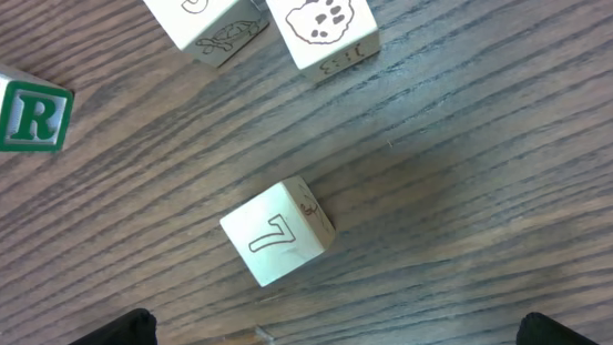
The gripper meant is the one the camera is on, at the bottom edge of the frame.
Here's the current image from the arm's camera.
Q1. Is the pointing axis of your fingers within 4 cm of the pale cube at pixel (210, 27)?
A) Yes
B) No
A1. B

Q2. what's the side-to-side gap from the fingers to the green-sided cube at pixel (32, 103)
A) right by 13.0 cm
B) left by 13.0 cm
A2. B

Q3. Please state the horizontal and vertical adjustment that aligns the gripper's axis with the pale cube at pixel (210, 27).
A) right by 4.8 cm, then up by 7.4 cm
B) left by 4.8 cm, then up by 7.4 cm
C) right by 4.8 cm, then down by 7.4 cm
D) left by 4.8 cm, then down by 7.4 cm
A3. B

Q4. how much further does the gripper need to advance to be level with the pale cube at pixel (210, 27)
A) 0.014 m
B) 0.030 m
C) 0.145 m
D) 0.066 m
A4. D

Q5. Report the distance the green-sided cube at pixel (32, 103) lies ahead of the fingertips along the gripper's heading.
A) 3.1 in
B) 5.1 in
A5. A

